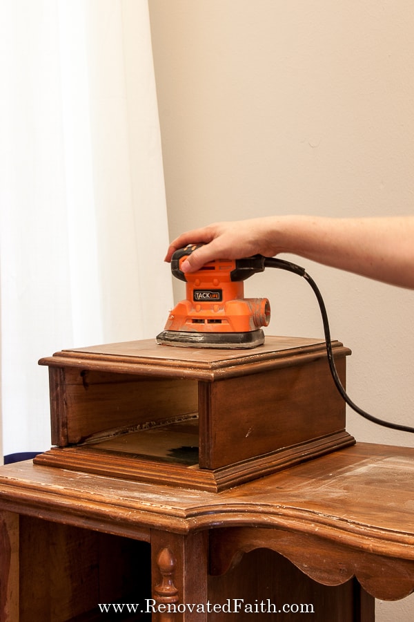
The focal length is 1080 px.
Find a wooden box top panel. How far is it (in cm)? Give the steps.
Position in the image: (193, 358)
Edge pixels: (41, 361), (348, 352)
Apparent size = √((348 - 41)² + (361 - 352)²) = 307 px
True size ≈ 40.3 cm
Depth = focal length × true size / apparent size = 1080 × 40.3 / 307 = 141.8 cm
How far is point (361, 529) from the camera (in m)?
1.197
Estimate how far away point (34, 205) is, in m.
1.859
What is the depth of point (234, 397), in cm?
137.0
